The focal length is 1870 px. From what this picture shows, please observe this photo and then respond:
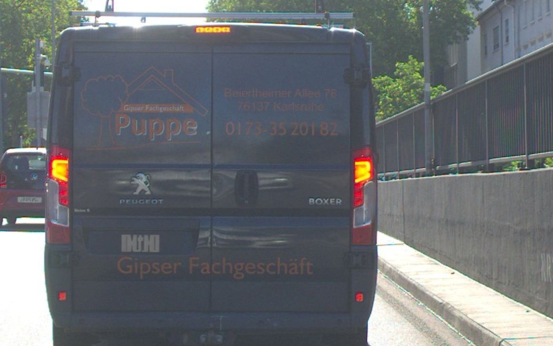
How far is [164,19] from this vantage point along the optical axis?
11320 millimetres

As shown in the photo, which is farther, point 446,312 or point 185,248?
point 446,312

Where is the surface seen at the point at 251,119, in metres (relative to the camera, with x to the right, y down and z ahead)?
(-0.15, -0.31, 11.01)

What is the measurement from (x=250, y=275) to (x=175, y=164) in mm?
782

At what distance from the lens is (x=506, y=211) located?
16452mm

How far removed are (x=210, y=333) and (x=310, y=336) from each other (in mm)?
584

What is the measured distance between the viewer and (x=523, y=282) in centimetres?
1573

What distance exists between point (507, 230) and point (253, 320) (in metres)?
5.90

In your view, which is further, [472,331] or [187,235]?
[472,331]

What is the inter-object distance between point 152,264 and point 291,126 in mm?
1148

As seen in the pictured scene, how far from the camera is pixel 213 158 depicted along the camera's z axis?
36.0 ft

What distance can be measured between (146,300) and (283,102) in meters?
1.41

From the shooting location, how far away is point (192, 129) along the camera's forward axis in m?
11.0

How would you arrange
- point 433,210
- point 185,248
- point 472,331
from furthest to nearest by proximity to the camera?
point 433,210
point 472,331
point 185,248

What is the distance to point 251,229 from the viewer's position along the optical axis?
432 inches

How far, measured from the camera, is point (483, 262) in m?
18.1

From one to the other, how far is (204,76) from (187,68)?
0.42 feet

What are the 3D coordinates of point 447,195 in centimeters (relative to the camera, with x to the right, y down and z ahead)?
(193, 26, 2115)

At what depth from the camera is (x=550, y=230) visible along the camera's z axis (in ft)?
46.4

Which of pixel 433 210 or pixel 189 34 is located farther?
pixel 433 210

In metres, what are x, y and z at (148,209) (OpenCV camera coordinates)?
(-0.75, 0.21, 10.96)

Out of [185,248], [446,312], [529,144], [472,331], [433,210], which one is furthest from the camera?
[433,210]

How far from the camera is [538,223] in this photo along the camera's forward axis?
14.8 metres
